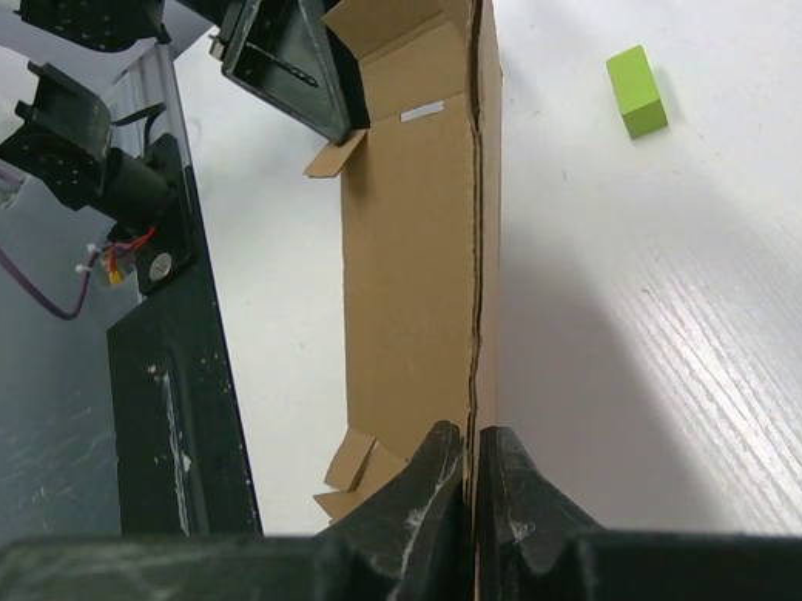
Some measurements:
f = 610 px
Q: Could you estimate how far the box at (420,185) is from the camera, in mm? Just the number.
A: 290
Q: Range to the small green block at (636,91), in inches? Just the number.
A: 14.7
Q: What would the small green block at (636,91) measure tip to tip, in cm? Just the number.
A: 5.5
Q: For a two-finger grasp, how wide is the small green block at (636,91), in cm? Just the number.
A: 2.4
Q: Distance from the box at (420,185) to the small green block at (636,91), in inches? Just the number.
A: 6.8
